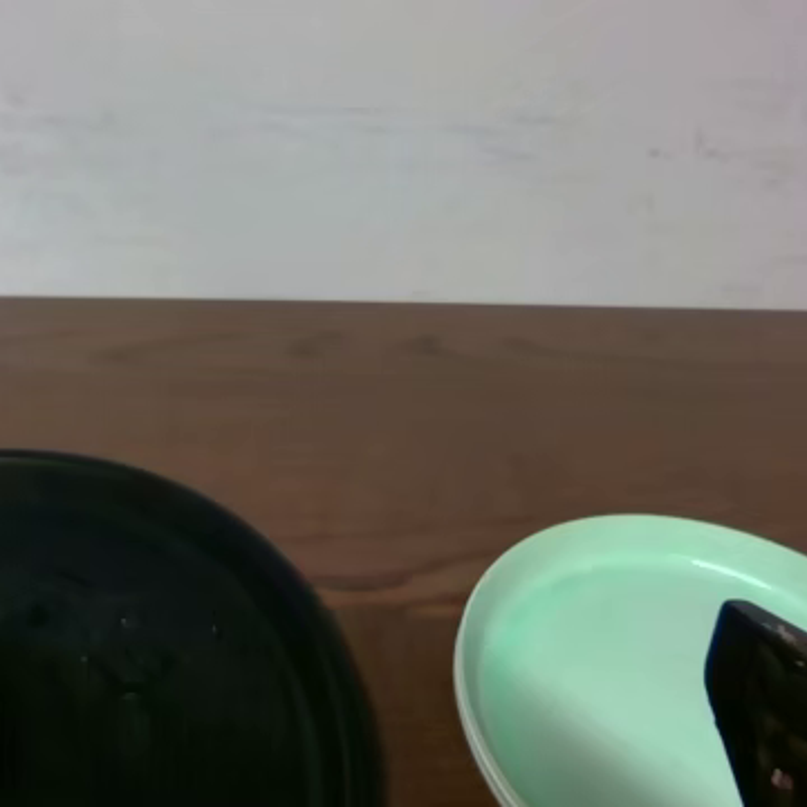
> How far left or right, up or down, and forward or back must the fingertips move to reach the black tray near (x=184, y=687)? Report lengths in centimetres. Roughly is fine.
6 centimetres to the left, 15 centimetres down and 14 centimetres forward
